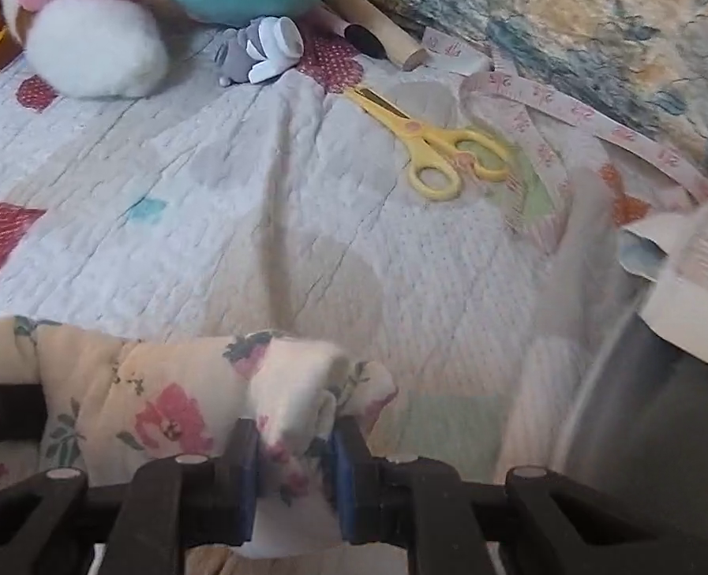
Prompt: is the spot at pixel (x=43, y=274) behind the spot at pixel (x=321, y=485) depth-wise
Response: yes

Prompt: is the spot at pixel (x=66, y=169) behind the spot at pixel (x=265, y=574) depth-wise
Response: yes

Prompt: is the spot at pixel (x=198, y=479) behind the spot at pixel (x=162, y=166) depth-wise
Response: no

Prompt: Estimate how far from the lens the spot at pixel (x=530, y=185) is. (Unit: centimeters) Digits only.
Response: 33.4

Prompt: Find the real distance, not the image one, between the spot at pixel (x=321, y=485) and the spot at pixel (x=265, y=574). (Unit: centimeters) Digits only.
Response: 11.2

